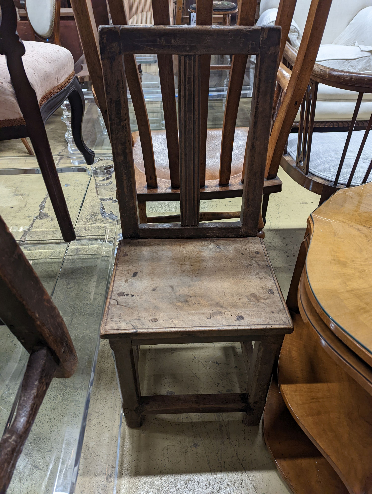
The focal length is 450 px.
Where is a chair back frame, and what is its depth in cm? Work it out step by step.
Pixel: (189, 119)
Opposite edges: (189, 27), (189, 236)
Size in pixels = 236 - 27 = 209 px
Physical size ≈ 41.0 cm
Depth = focal length · physical size / size in pixels = 450 · 41.0 / 209 = 88.3 cm
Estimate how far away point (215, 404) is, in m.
0.999
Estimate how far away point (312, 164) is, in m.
1.270
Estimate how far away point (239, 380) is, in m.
1.157
